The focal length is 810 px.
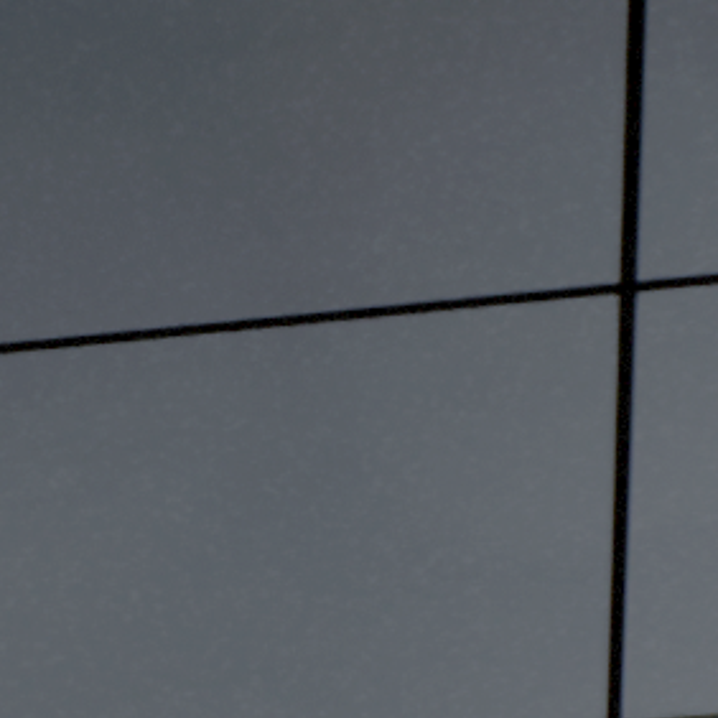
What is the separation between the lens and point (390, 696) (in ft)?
2.42

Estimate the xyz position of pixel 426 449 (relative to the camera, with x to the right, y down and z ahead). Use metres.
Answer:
(0.06, 0.08, 0.72)

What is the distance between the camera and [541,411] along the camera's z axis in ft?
2.39

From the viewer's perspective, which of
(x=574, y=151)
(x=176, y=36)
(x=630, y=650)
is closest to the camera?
(x=176, y=36)

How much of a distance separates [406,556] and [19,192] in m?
0.45

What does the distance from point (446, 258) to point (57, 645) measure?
1.58ft

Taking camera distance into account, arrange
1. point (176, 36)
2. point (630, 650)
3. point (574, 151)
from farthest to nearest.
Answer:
point (630, 650) > point (574, 151) > point (176, 36)

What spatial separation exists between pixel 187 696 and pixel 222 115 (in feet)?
1.65

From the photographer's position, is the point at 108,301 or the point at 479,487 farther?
the point at 479,487

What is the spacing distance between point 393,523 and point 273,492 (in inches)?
4.3

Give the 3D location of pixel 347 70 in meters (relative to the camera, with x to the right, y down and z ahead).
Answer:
(-0.01, -0.21, 0.68)

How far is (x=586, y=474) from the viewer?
2.43 ft

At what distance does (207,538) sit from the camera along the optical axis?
0.70 m

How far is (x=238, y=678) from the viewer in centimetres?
72

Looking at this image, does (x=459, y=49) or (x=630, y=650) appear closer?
(x=459, y=49)

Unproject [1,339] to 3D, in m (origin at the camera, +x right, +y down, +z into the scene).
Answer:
(-0.30, -0.01, 0.66)

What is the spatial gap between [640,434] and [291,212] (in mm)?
354

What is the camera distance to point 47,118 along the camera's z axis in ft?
2.13

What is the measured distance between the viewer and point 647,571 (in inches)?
29.8

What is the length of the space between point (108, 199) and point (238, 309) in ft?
0.44

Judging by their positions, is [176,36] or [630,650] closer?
[176,36]

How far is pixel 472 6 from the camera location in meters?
0.69

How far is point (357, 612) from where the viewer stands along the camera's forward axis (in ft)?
2.38
